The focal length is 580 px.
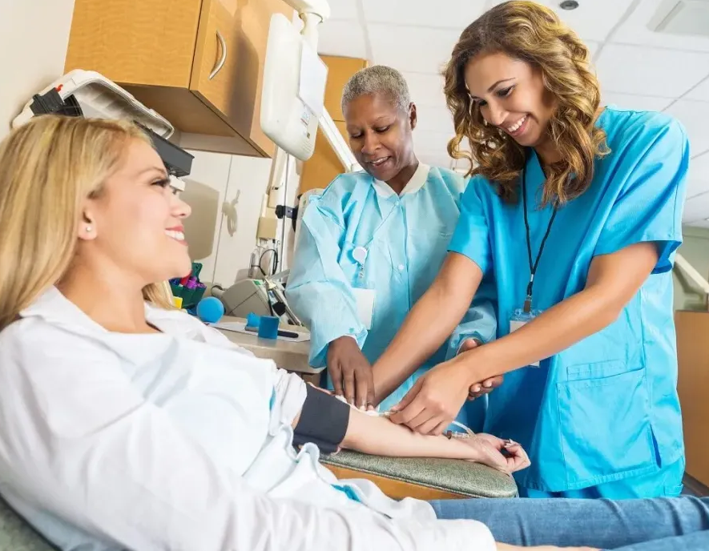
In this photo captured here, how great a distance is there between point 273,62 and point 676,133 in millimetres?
999

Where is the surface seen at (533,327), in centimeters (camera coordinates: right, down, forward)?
(33, 9, 106)

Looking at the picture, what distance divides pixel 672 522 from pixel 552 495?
0.93 feet

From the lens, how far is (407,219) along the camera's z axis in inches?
63.2

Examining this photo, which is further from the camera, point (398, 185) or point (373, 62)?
point (373, 62)

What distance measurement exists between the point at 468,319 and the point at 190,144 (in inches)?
50.1

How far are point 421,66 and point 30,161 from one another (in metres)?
3.37

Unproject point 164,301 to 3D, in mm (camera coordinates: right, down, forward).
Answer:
(-340, 47, 1036)

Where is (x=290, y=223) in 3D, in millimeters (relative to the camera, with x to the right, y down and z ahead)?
(-375, -302, 3379)

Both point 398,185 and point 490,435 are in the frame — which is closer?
point 490,435

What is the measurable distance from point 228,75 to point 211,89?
132 millimetres

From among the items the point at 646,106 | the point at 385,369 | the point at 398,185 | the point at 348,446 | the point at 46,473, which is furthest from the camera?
the point at 646,106

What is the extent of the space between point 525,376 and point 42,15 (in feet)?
4.04

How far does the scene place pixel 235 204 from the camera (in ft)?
9.44

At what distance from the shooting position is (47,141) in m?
0.77

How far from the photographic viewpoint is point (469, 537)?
672mm

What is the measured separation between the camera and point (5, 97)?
1055 mm

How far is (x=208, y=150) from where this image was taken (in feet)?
7.13

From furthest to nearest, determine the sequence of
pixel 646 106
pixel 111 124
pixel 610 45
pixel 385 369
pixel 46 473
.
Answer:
pixel 646 106, pixel 610 45, pixel 385 369, pixel 111 124, pixel 46 473

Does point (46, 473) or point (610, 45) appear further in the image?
point (610, 45)

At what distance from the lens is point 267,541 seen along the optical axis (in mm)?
584

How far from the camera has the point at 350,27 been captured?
3359 millimetres

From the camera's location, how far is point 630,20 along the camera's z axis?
2.99m
